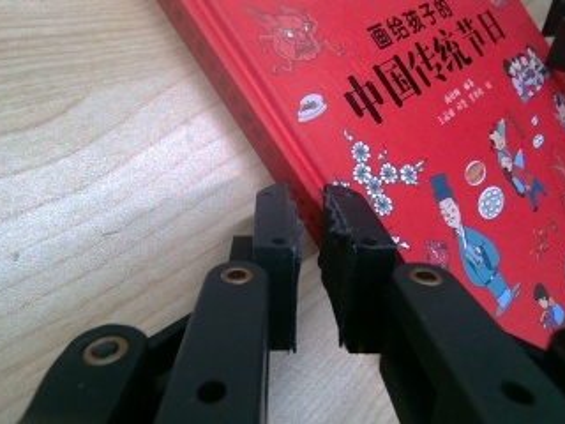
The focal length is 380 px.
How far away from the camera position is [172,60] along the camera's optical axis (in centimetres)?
11.1

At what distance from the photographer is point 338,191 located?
99 mm

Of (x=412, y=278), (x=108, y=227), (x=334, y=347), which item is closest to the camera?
(x=412, y=278)

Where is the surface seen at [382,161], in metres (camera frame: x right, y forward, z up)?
(0.032, 0.123, 0.016)

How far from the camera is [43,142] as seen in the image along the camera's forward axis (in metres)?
0.090

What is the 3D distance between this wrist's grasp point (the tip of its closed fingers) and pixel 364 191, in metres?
0.022

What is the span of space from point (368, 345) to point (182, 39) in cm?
9.5

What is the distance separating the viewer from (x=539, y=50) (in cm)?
19.6

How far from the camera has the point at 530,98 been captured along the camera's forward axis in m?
0.183

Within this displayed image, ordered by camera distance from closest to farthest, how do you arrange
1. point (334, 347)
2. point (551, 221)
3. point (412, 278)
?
point (412, 278) < point (334, 347) < point (551, 221)

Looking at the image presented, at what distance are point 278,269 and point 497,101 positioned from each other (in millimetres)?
149

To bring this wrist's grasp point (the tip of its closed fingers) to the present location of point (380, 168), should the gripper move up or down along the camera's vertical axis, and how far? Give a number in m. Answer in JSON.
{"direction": "up", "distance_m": 0.020}

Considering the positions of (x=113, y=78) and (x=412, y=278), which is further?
(x=113, y=78)

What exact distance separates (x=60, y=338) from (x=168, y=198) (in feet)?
0.135

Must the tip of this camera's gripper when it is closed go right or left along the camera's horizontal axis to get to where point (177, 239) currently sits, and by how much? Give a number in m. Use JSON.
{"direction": "left", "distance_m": 0.033}

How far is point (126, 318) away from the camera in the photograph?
3.47 inches

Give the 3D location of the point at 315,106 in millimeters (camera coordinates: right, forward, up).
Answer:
(10, 114, 31)

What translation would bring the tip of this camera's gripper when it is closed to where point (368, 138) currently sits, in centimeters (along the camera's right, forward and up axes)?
(2.1, 1.0, 3.0)

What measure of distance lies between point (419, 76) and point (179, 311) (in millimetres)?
123

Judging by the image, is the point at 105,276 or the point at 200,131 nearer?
the point at 105,276

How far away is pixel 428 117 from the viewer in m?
0.144

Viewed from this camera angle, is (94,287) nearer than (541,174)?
Yes

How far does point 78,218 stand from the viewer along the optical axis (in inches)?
3.52

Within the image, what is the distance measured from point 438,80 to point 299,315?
112mm

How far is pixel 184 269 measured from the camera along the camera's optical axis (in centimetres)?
9.8

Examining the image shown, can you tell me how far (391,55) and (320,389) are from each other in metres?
0.117

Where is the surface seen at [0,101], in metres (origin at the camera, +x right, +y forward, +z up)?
(-0.068, 0.088, 0.027)
